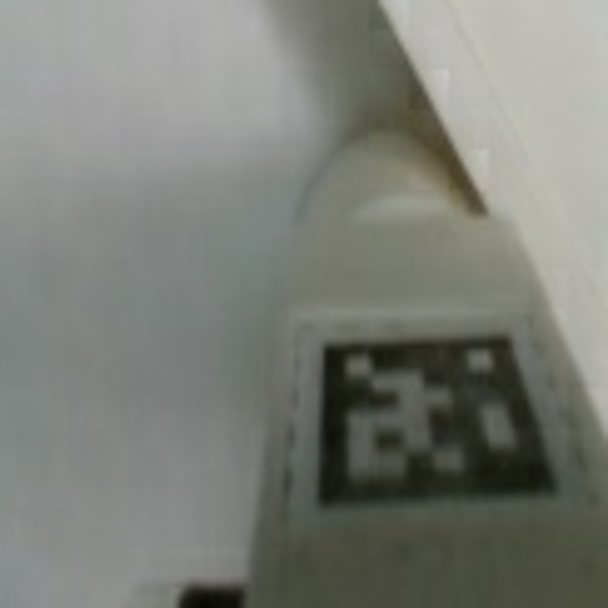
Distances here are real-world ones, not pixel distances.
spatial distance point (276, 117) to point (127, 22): 1.0 in.
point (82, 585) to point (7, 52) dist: 2.1 in.
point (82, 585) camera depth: 5.7 in.
